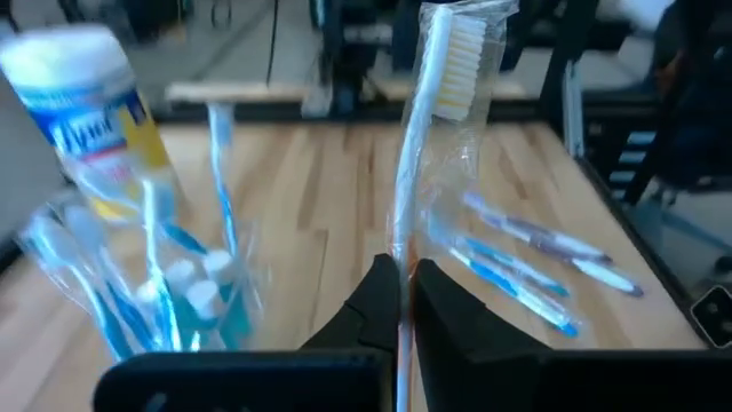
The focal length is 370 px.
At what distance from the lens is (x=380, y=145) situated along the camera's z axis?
614mm

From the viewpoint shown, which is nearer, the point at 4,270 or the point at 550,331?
the point at 550,331

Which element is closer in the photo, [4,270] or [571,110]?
[4,270]

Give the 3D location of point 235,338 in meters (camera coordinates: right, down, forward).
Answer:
(-0.109, 0.105, 0.300)

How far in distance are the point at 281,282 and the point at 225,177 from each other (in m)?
0.229

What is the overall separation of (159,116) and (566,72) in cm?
71.5

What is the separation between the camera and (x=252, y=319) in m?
0.354

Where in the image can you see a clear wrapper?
(440, 103)

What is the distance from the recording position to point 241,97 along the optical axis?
734mm

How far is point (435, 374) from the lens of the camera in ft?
0.247

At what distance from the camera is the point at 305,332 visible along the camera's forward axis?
0.356 m

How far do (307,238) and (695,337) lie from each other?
0.404m

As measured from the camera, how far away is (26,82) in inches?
13.98

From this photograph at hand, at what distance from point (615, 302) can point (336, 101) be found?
51.4 centimetres

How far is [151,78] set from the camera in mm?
3001

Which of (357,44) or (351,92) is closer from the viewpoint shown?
(357,44)

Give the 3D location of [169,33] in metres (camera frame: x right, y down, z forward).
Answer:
(-2.070, -1.822, 3.809)

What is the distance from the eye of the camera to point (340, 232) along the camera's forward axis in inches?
18.10
